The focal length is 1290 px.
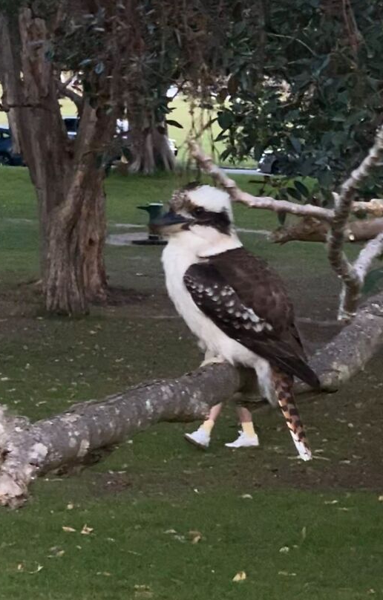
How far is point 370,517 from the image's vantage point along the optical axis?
755cm

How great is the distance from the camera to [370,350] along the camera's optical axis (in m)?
4.26

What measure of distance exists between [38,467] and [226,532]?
184 inches

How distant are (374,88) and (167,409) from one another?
12.0ft

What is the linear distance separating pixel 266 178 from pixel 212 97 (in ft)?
1.87

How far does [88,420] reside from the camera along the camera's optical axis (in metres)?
2.91

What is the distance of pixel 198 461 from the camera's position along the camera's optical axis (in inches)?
347

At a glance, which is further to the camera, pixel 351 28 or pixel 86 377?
pixel 86 377

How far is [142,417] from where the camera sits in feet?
10.4

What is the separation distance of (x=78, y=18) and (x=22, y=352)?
479cm

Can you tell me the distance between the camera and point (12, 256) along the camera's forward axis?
2039cm

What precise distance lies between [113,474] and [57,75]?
6.65 metres

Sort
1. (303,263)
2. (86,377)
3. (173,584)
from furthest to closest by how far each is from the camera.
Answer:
1. (303,263)
2. (86,377)
3. (173,584)

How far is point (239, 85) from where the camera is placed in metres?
7.65

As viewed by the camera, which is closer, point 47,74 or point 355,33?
point 355,33

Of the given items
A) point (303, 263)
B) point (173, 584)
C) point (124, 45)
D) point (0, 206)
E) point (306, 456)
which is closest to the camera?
point (306, 456)

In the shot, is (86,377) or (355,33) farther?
(86,377)

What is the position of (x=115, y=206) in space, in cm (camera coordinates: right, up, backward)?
(-174, 215, -2963)

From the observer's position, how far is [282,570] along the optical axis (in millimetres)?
6525

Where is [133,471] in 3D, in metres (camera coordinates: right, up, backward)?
(-0.38, -1.13, -8.51)

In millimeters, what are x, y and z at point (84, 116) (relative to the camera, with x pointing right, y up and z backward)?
(-1110, 1907, -13538)

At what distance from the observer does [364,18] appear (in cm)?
731

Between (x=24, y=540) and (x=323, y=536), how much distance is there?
1645 mm
